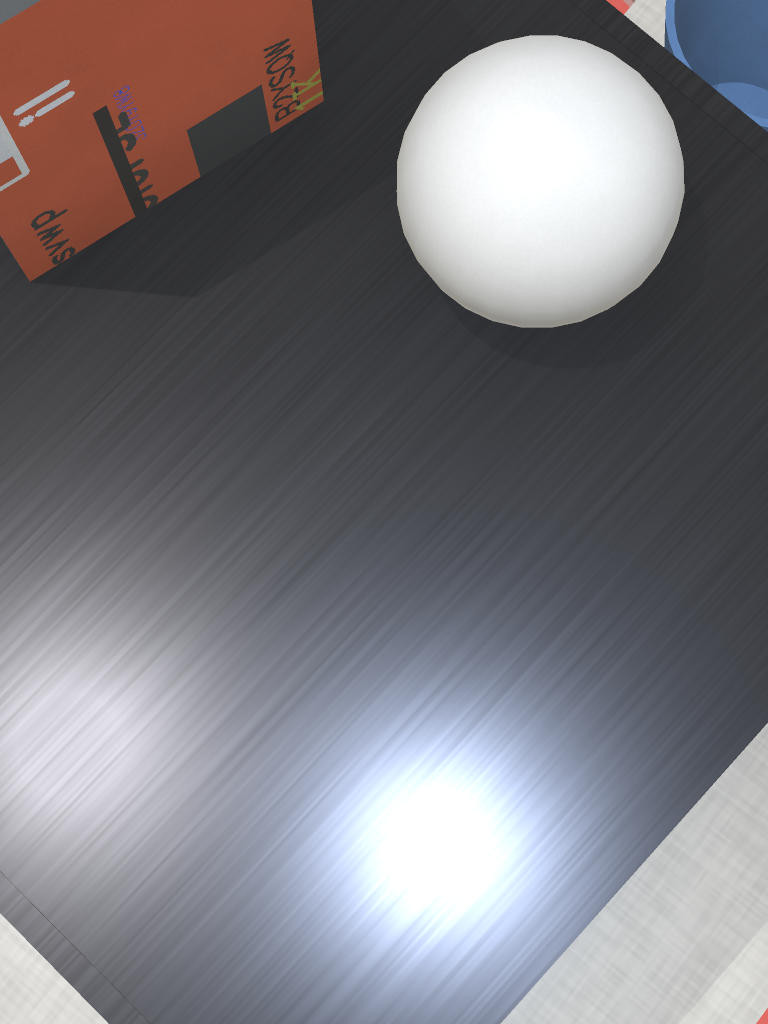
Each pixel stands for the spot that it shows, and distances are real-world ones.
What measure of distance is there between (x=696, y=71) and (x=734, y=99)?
0.025m

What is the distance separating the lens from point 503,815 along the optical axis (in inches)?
15.53

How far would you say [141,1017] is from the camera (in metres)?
0.386

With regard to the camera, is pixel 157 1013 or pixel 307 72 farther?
pixel 307 72

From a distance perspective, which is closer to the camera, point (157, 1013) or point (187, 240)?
point (157, 1013)

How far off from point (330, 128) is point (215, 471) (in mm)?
95

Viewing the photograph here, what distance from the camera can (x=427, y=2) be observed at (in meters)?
0.442

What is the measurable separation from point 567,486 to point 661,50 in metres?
0.119

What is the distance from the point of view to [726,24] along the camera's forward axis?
643 millimetres

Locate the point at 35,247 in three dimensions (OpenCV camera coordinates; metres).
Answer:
(-0.085, -0.064, 0.411)

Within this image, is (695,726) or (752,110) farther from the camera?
(752,110)

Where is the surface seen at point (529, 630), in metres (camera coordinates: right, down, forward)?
(0.035, 0.028, 0.404)

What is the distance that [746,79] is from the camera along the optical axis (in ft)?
2.224

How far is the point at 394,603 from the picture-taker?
1.333ft

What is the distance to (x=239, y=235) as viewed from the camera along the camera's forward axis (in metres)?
0.428

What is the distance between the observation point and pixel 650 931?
0.611 metres

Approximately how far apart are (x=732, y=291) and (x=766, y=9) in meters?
0.259
